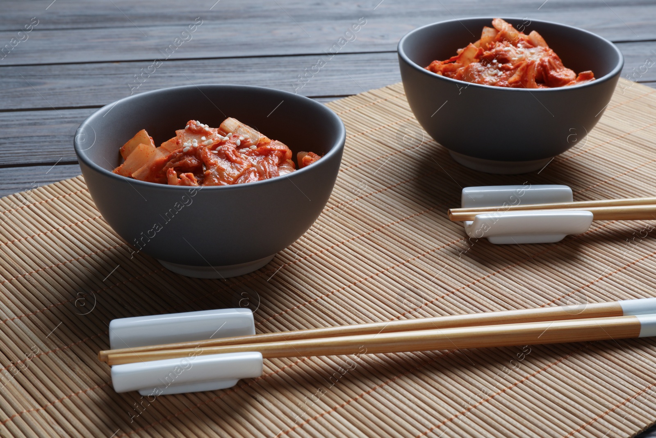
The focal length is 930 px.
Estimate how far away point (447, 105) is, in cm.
48.4
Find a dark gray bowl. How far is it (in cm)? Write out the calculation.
Location: (214, 209)
Opposite edges: (86, 181), (336, 175)
Apparent size = √((336 − 86)² + (181 − 175)²) = 250 px
Real size ≈ 10.6 cm
Distance from the camera = focal length × real size / apparent size = 930 × 10.6 / 250 = 39.4 cm
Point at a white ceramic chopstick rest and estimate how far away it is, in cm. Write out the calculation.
Location: (183, 366)
Opposite edges: (112, 366), (259, 353)
Apparent size = √((259 − 112)² + (366 − 353)²) = 148 px
Real size ≈ 5.7 cm
Distance from the camera = focal length × real size / apparent size = 930 × 5.7 / 148 = 35.8 cm
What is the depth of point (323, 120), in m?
0.43
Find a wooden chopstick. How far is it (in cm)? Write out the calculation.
Location: (418, 339)
Opposite edges: (108, 359), (639, 328)
Apparent size = √((639 − 108)² + (359 − 328)²) = 532 px
Real size ≈ 21.4 cm
Distance from the camera = focal length × real size / apparent size = 930 × 21.4 / 532 = 37.4 cm
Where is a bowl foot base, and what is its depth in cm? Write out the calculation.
Location: (216, 270)
Opposite edges: (157, 260), (270, 260)
Apparent size = 270 − 157 = 113 px
Real size ≈ 5.0 cm
Distance from the camera = focal length × real size / apparent size = 930 × 5.0 / 113 = 41.2 cm
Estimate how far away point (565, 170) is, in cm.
51.0
